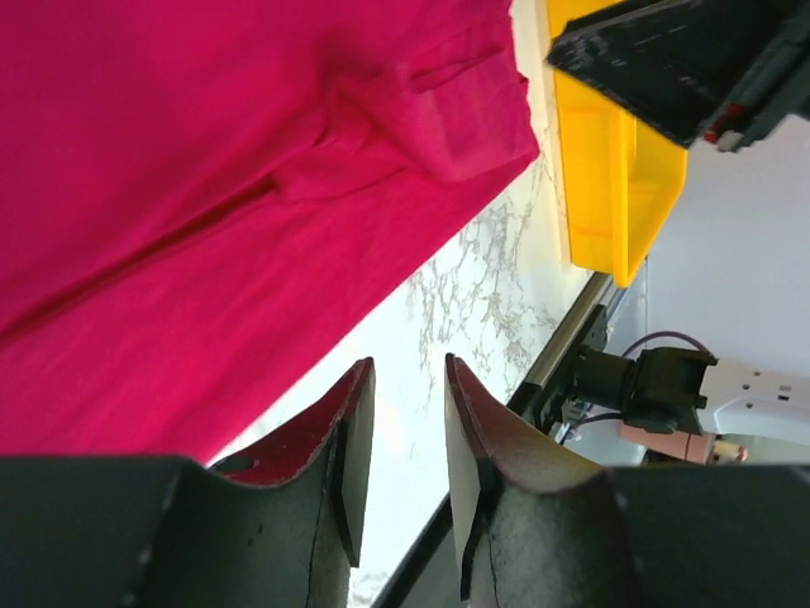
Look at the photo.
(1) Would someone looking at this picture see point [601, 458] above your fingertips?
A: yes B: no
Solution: B
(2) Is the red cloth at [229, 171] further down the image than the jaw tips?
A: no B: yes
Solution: A
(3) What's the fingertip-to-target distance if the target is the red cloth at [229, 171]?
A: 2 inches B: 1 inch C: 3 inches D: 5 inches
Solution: D
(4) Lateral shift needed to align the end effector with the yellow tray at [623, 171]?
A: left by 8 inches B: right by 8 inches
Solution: B
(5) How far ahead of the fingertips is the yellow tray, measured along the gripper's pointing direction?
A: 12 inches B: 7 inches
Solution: A
